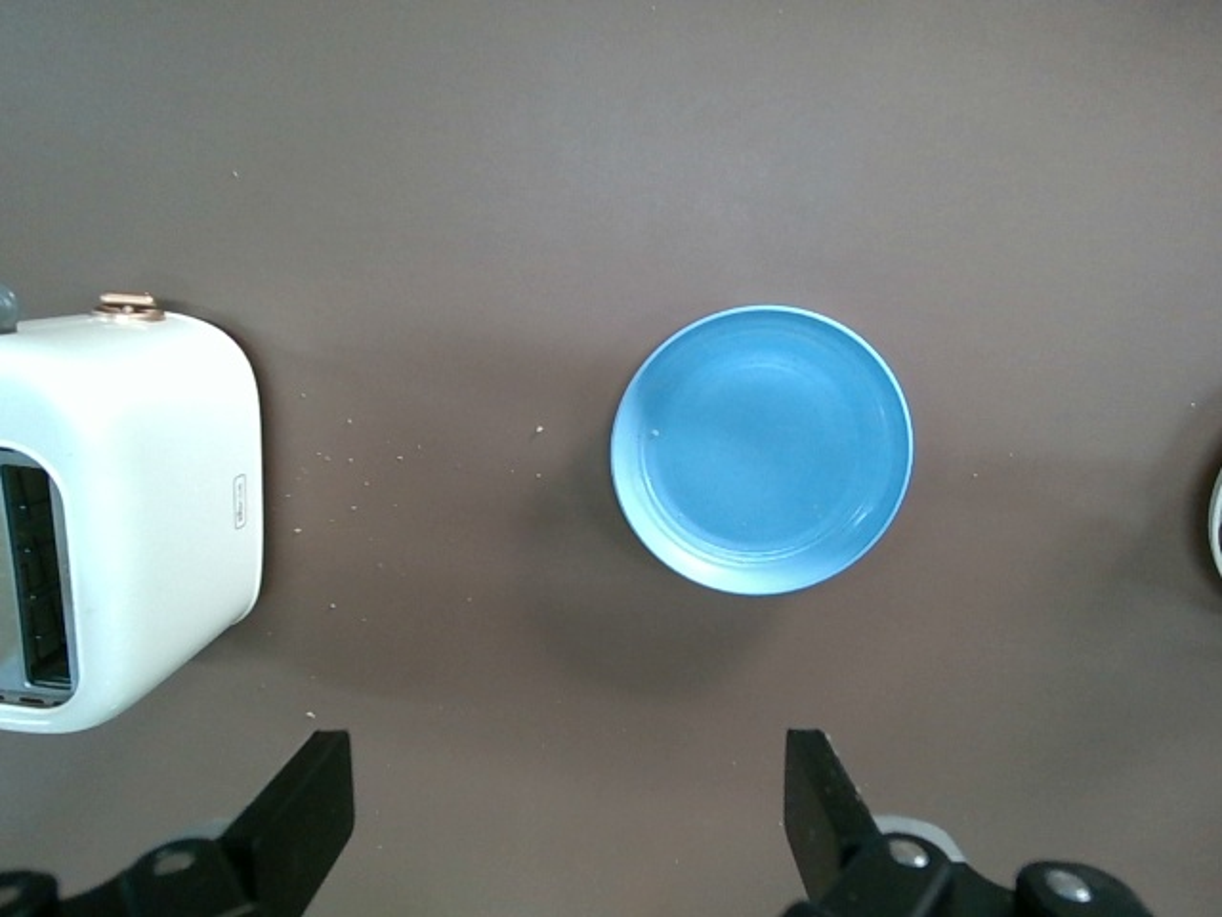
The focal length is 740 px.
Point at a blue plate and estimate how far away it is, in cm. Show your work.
Pixel: (764, 449)
Edge pixels: (610, 450), (913, 450)
Apparent span = 913 - 610 = 303 px
Physical span ≈ 19.9 cm
Depth = focal length · physical span / apparent span = 740 · 19.9 / 303 = 48.6 cm
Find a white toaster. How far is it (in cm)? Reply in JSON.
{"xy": [117, 512], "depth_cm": 38.3}
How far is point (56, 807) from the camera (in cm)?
63.0
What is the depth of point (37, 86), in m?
0.472
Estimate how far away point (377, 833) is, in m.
0.622
